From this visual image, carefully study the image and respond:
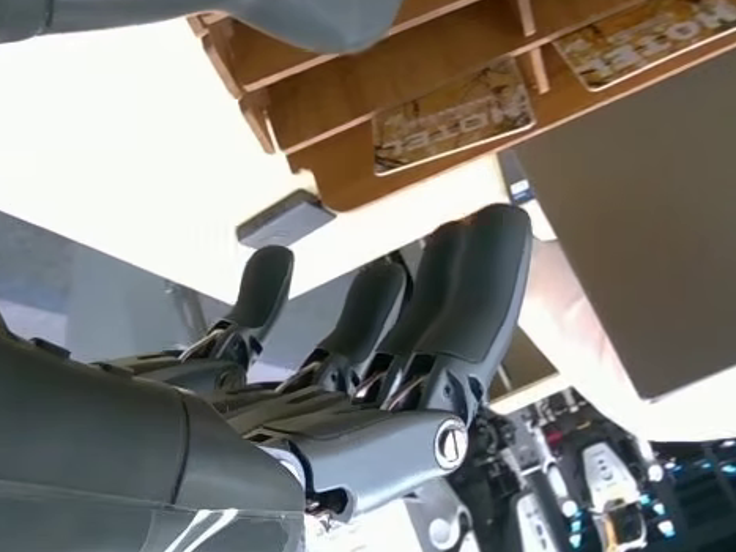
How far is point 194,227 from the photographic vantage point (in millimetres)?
528

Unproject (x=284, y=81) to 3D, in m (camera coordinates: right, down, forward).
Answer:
(-0.031, -0.073, 0.254)

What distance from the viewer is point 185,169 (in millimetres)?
458

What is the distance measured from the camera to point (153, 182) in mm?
456

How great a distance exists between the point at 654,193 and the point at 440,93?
18.4 cm

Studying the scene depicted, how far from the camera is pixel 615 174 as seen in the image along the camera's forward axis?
38.2cm

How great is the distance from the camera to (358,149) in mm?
267

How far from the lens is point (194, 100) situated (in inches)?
15.73

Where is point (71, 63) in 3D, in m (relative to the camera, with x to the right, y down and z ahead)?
(-0.148, -0.106, 0.343)

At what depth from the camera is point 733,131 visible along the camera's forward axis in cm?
36.4

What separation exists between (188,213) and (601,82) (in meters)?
0.360

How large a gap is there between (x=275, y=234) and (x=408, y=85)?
0.329m

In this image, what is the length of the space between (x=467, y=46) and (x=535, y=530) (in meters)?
1.874

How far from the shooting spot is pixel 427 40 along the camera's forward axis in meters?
0.246

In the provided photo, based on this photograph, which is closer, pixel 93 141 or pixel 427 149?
pixel 427 149

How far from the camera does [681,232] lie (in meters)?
0.350

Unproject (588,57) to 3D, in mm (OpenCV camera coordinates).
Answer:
(75, -74, 225)

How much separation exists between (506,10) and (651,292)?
0.571ft

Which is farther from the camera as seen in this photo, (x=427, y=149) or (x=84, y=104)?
(x=84, y=104)

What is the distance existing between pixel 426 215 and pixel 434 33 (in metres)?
0.407

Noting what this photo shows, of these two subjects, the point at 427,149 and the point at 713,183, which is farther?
the point at 713,183
